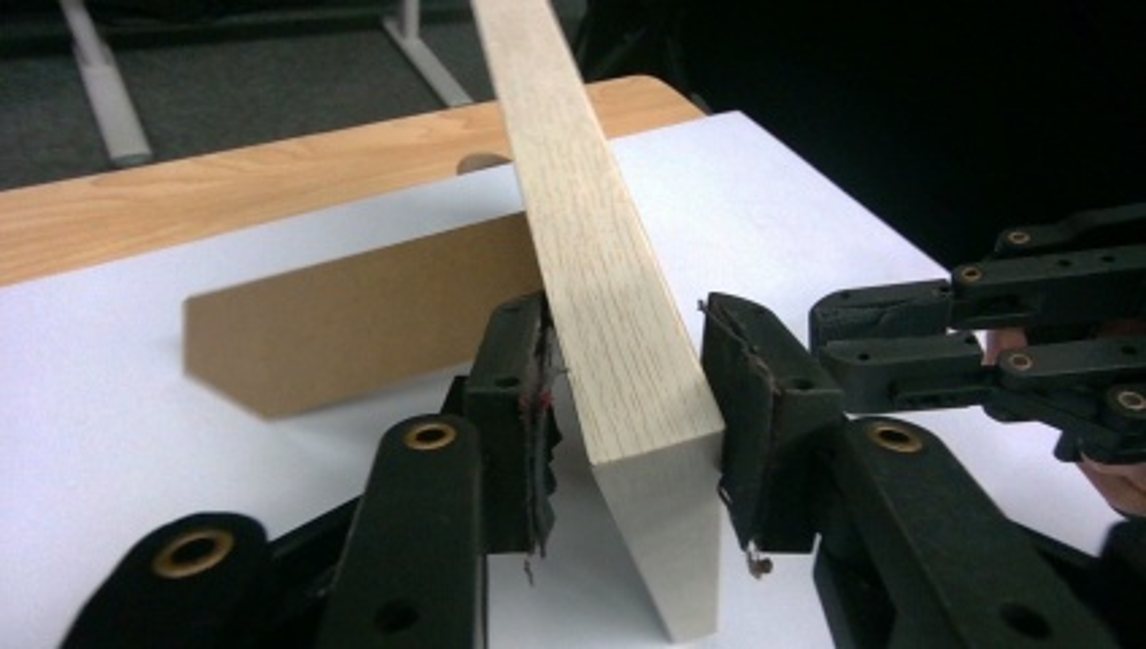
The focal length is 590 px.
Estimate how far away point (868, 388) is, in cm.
16.4
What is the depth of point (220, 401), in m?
0.262
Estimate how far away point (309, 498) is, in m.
0.244
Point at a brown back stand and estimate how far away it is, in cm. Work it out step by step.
Pixel: (358, 325)
Opposite edges: (346, 259), (380, 387)
Size in the image = √((380 − 346)² + (387 − 259)²) = 132 px
Real size ≈ 6.2 cm
Distance = focal length × real size ÷ size in the image = 590 × 6.2 ÷ 132 = 27.7 cm
